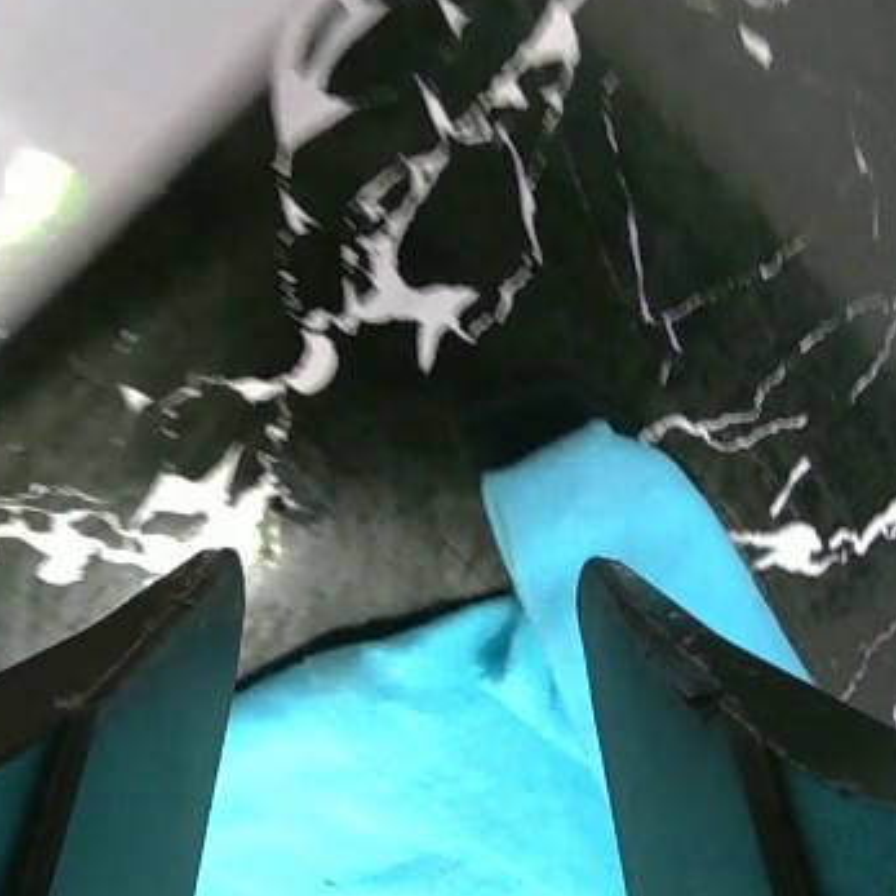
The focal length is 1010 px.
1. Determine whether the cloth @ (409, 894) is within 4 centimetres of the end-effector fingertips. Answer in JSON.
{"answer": false}
